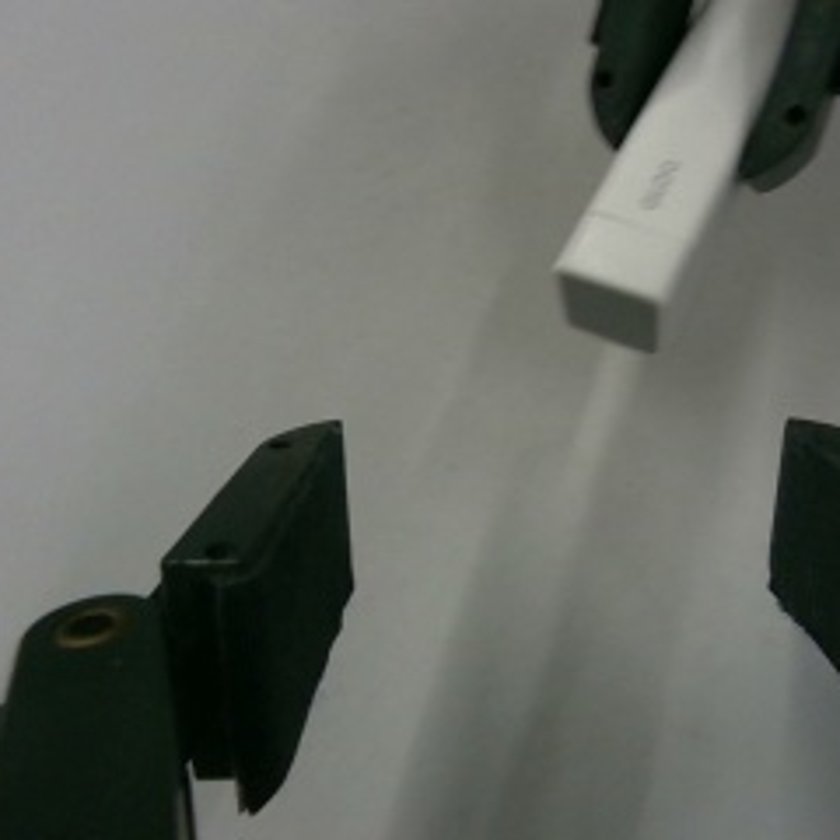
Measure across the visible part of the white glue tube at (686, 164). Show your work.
Actual size ≈ 1.9 cm
Edges: (627, 139), (733, 184)
Size in pixels = √((733 - 627)² + (184 - 139)²) = 115 px
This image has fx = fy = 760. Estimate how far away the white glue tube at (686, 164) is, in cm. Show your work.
Depth = focal length × actual size / size in pixels = 760 × 1.9 / 115 = 12.6 cm
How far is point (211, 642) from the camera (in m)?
0.068
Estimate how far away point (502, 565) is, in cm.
14.6
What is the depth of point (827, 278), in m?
0.175
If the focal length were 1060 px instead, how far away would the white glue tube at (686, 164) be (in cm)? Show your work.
Depth = focal length × actual size / size in pixels = 1060 × 1.9 / 115 = 17.5 cm
